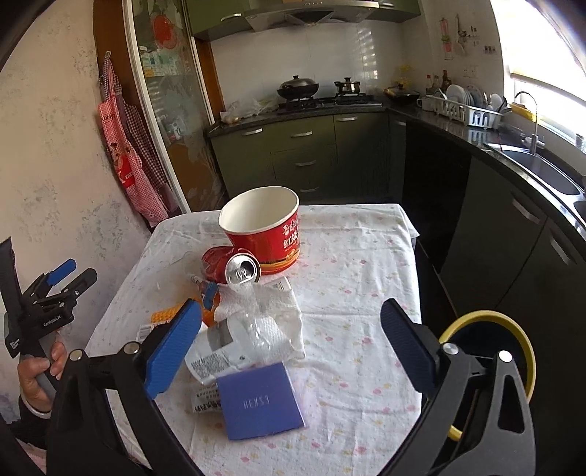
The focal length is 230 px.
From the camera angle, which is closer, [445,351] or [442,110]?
[445,351]

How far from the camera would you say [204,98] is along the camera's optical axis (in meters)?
1.38

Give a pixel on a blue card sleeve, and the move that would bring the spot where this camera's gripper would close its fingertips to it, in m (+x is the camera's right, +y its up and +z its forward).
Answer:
[258,401], offset (-0.032, -0.121, 0.048)

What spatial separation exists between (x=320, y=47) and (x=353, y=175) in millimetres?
1164

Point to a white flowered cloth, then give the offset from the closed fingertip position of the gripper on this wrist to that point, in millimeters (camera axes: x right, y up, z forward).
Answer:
(347, 278), offset (90, -25, 218)

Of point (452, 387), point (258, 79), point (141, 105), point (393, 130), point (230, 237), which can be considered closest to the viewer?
point (452, 387)

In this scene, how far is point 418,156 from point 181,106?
1.41m

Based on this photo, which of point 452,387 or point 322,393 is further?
point 322,393

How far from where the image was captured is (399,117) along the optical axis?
111.5 centimetres

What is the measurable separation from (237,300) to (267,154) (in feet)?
4.57

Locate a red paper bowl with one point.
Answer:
[265, 229]

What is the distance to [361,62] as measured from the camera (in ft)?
4.61

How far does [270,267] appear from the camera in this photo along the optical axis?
0.37 metres

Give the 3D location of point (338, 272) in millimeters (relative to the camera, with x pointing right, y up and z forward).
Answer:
(78, -52, 361)

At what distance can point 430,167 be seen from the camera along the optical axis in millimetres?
927

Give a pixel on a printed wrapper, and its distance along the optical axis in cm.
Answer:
(216, 361), 20.2 cm

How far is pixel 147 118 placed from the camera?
2.566ft

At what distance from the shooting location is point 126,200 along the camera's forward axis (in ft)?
3.22

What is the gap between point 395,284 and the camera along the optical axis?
12.56 inches

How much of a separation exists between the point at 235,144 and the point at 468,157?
1.40m

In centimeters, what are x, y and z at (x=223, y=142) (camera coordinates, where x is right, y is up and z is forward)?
(-47.5, 69.0, 144.3)

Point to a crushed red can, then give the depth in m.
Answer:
[234,269], 0.293 m
